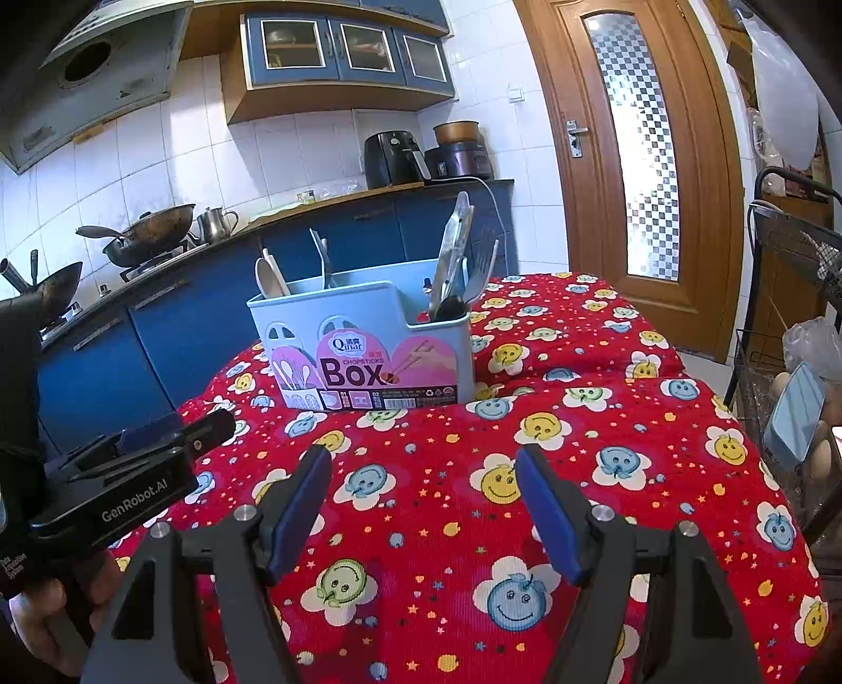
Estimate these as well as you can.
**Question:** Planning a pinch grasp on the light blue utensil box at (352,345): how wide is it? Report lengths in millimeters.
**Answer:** 127 millimetres.

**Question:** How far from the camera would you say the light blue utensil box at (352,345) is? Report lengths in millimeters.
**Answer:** 246 millimetres.

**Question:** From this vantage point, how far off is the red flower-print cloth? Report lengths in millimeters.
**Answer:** 158 millimetres.

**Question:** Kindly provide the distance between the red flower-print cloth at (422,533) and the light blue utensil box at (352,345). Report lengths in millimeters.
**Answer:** 148 millimetres.

